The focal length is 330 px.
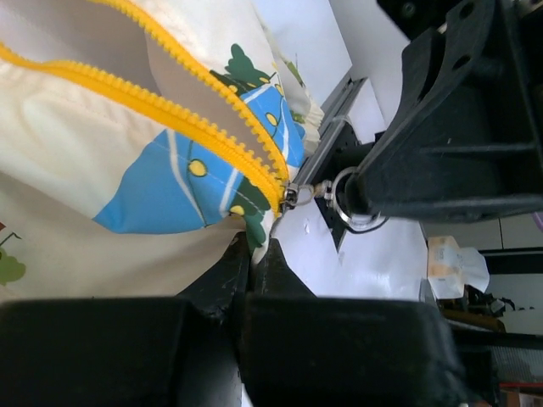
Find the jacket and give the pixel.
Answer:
(86, 213)

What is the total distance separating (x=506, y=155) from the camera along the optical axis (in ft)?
0.468

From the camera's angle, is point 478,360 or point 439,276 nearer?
point 439,276

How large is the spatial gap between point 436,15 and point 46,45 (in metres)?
0.244

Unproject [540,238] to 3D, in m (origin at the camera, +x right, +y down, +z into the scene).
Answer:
(2.135, 0.254, 2.612)

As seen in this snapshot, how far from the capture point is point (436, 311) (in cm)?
3.4

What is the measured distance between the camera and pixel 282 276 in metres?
0.095

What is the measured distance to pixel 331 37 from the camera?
582mm

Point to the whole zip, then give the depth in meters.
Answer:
(196, 127), 0.114 meters

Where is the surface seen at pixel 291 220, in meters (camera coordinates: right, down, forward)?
(0.023, 0.016, 0.382)

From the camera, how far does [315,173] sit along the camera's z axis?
443mm

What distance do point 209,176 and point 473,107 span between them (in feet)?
0.399

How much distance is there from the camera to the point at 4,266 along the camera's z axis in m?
0.171

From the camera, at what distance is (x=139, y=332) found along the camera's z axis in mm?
32

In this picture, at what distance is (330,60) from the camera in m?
0.562

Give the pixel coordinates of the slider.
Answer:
[290,197]

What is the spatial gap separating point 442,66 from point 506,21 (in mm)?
32

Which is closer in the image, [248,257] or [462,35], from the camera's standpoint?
[248,257]

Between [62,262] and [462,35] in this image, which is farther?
[62,262]

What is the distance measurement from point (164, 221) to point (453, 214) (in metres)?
0.117
